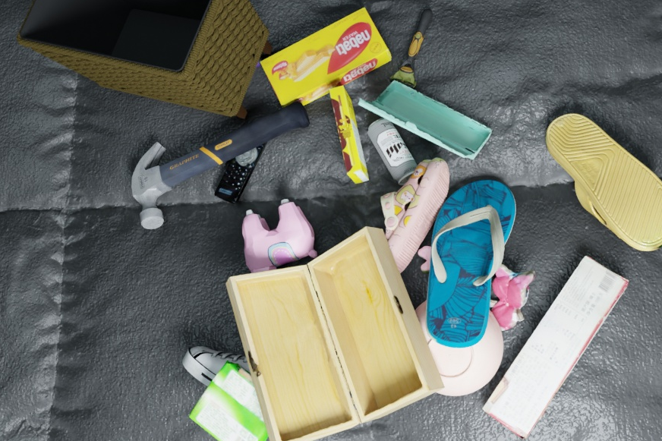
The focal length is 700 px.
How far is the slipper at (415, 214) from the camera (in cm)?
107.0
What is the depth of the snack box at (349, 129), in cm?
112.0
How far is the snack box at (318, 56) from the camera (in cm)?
116.4
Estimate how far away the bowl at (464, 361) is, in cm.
100.0
